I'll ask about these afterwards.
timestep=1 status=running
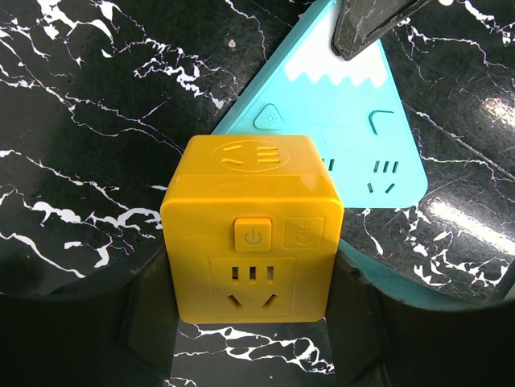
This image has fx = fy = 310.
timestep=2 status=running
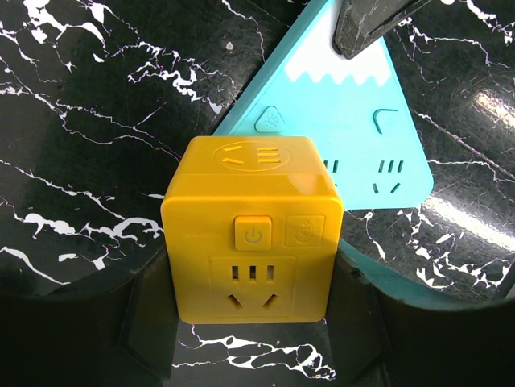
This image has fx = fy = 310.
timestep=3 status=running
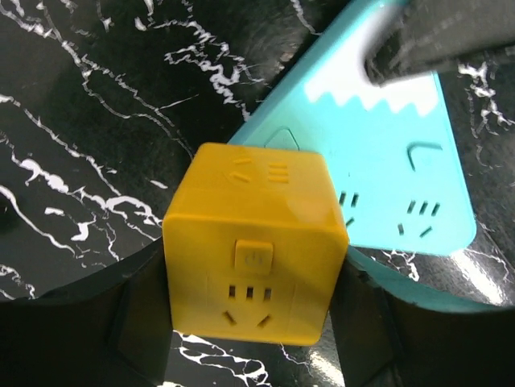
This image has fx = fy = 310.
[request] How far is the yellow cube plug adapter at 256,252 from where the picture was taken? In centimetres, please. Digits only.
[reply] 10
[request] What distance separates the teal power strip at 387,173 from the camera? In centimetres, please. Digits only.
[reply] 15
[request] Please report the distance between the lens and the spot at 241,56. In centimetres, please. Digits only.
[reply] 16
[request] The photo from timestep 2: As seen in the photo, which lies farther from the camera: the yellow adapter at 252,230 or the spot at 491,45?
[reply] spot at 491,45
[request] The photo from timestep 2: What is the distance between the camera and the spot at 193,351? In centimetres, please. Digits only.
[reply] 23
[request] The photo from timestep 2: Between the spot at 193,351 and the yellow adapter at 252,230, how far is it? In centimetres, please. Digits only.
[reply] 17
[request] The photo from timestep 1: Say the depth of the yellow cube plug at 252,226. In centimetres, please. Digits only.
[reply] 10
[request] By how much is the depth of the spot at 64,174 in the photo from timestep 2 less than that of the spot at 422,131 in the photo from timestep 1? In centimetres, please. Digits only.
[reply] 4
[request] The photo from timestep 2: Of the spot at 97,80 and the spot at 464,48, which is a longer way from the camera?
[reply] spot at 464,48
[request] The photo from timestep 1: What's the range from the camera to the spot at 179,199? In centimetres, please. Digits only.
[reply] 10
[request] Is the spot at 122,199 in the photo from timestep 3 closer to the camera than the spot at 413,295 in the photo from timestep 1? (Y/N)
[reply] N
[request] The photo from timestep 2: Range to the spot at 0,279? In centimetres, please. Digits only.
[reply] 19
